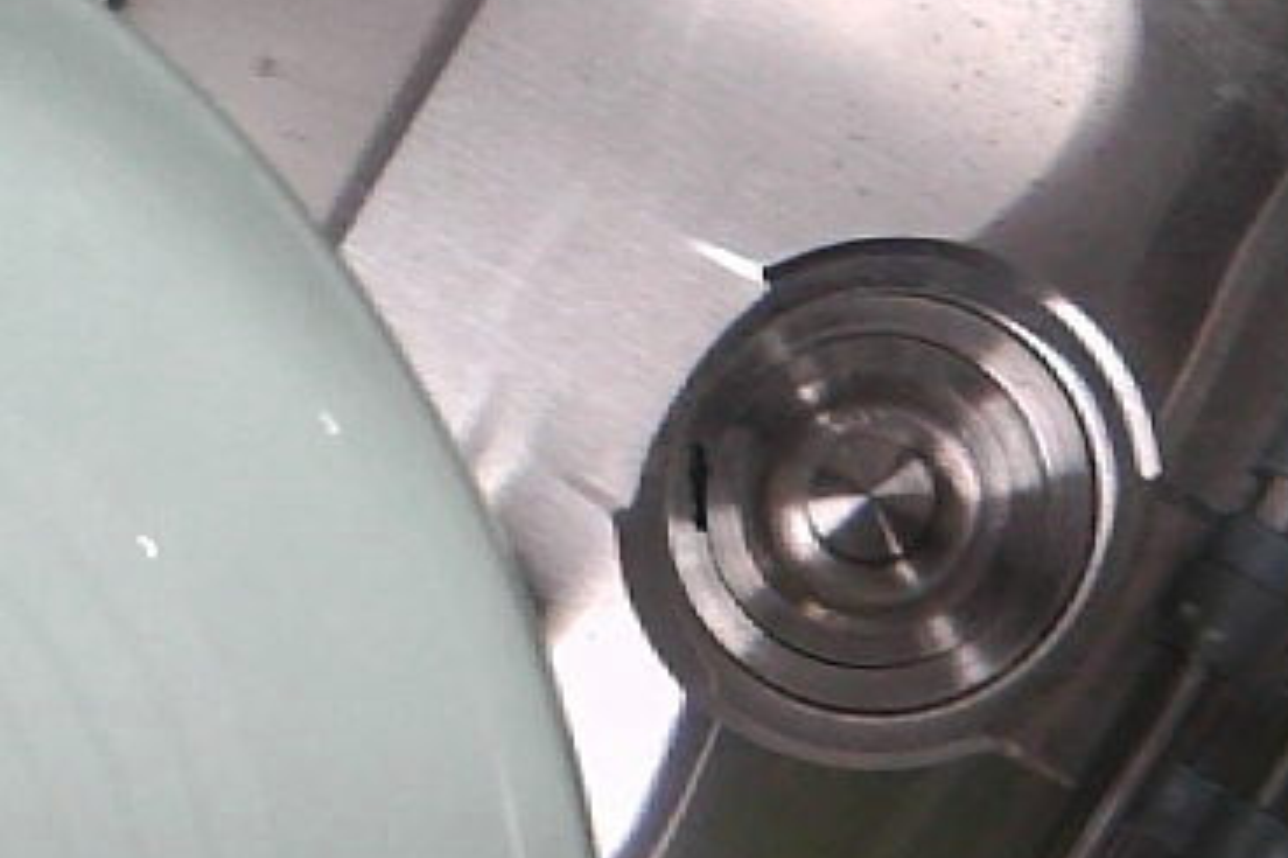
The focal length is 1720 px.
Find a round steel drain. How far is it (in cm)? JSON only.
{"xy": [866, 534], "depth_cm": 44.6}
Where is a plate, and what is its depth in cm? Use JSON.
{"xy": [33, 779], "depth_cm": 14.5}
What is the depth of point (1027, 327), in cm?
44.5
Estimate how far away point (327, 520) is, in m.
0.135
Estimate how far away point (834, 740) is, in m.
0.435
